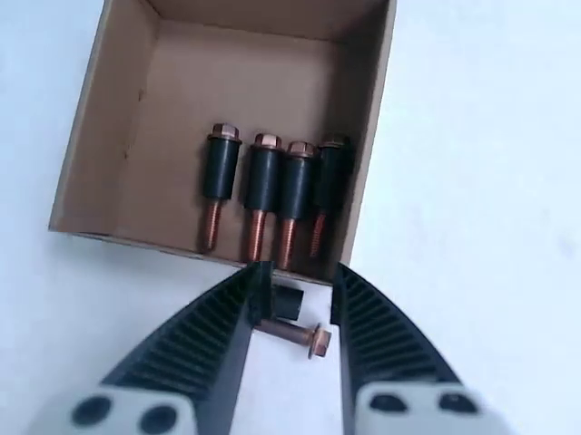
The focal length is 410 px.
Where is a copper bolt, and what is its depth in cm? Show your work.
Position in the image: (214, 206)
Edges: (210, 250), (214, 200)
Apparent span = √((214 − 210)² + (250 − 200)²) = 50 px
Physical span ≈ 3.0 cm
Distance = focal length × physical span / apparent span = 410 × 3.0 / 50 = 24.6 cm
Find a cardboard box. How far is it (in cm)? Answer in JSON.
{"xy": [293, 70], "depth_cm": 25.3}
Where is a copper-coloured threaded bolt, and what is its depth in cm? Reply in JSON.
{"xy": [289, 224], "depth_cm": 23.3}
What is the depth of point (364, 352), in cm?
9.4
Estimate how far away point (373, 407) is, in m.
0.075
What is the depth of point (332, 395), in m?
0.234
